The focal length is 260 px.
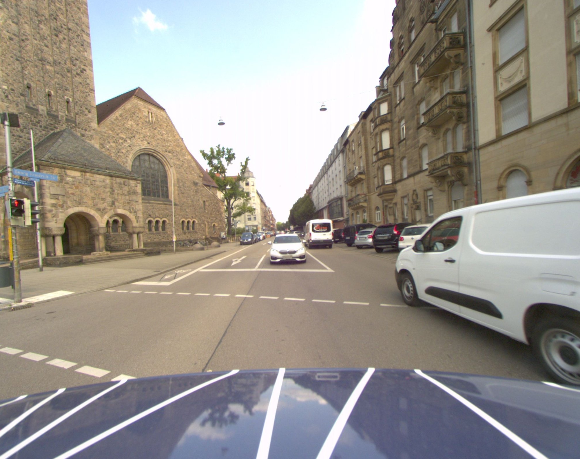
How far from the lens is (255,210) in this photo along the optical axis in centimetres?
6653

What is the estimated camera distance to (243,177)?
6583cm

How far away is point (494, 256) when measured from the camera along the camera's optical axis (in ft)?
9.80

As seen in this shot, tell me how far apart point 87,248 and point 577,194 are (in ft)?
107

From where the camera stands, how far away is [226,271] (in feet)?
40.8

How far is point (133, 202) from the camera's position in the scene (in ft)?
71.7

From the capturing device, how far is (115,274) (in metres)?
12.7

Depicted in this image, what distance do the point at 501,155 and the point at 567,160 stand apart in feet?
11.3

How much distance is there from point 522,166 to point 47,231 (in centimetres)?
2682

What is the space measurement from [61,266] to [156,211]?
17446 millimetres

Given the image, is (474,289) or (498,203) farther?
(498,203)

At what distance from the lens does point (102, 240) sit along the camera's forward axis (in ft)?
63.6

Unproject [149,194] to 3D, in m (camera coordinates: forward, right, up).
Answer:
(32.17, -17.43, 4.26)

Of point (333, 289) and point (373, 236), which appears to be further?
point (373, 236)

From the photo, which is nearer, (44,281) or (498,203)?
(44,281)

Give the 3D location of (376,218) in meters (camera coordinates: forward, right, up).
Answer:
(33.79, 10.84, 1.29)

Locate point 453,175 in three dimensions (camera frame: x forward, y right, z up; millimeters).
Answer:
(16779, 10093, 3316)

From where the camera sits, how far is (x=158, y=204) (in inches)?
1275

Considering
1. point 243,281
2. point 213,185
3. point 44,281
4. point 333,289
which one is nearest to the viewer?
point 333,289

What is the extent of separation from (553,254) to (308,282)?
6626 mm

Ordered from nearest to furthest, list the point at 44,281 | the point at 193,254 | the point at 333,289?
1. the point at 333,289
2. the point at 44,281
3. the point at 193,254

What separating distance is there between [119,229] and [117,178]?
9.48 m

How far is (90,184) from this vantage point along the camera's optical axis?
1883 centimetres
